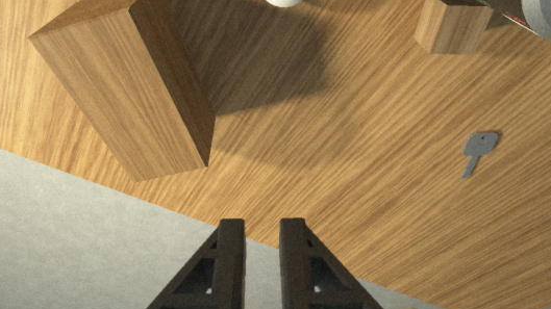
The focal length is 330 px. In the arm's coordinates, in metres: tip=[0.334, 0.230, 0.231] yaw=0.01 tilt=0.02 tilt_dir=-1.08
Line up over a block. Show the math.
Block: at (132, 79)
Where the gripper would land: (257, 39)
Error right in the picture ≈ -0.074 m
Error up in the picture ≈ 0.003 m
Picture right, in the arm's axes = (cos(yaw), sin(yaw)) = (cos(0.01), sin(0.01)) = (1.000, 0.010)
Picture up, in the arm's axes = (-sin(yaw), cos(yaw)) = (-0.010, 1.000)
Move = error right × picture right + error up × picture up = -0.074 × (1.000, 0.010) + 0.003 × (-0.010, 1.000) = (-0.074, 0.002) m
New position = tip + move = (0.334, 0.230) + (-0.074, 0.002) = (0.260, 0.232) m
Distance to move = √((-0.074)² + 0.002²) = 0.074 m
Lined up before moving (within 0.02 m)? 0.074 ≥ 0.02, so no
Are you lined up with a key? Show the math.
Key: at (477, 148)
Where the gripper would land: (257, 39)
Error right in the picture ≈ 0.212 m
Error up in the picture ≈ -0.103 m
Picture right, in the arm's axes = (cos(yaw), sin(yaw)) = (cos(0.01), sin(0.01)) = (1.000, 0.010)
Picture up, in the arm's axes = (-sin(yaw), cos(yaw)) = (-0.010, 1.000)
Move = error right × picture right + error up × picture up = 0.212 × (1.000, 0.010) + (-0.103) × (-0.010, 1.000) = (0.213, -0.101) m
New position = tip + move = (0.334, 0.230) + (0.213, -0.101) = (0.547, 0.129) m
Distance to move = √(0.213² + (-0.101)²) = 0.236 m
Lined up (within 0.02 m)? 0.236 ≥ 0.02, so no
